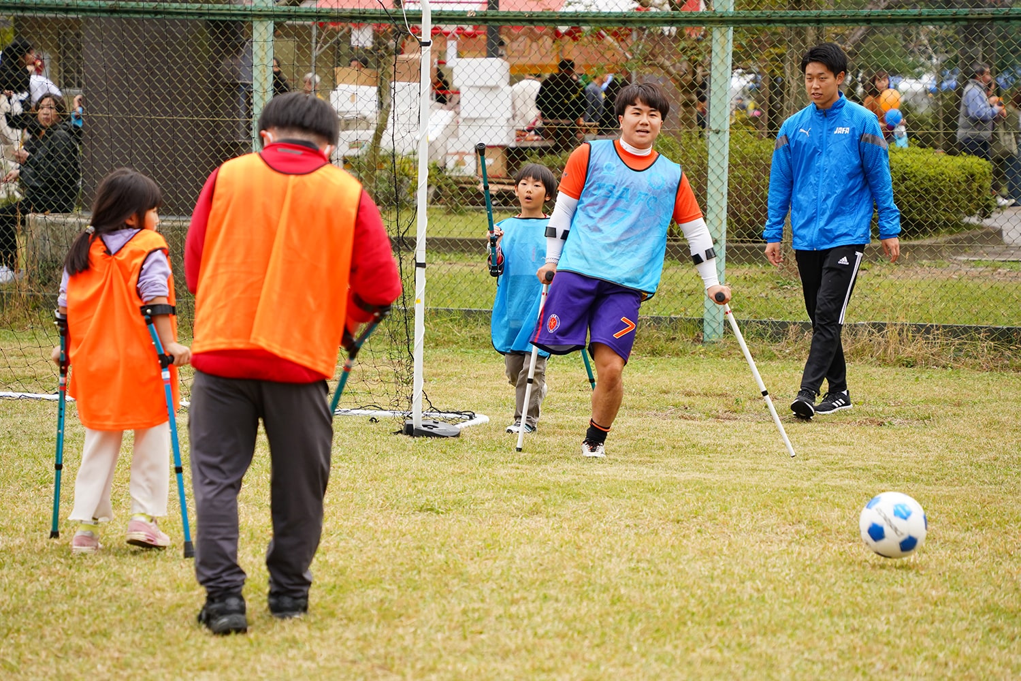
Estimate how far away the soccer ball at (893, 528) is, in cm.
764.8
